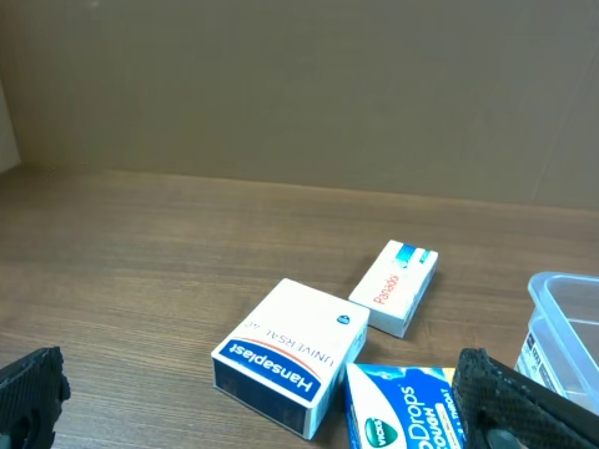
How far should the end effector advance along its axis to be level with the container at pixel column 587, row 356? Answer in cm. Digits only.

7.6

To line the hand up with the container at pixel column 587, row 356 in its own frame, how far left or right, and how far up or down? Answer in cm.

15.8 to the right / 7.0 down

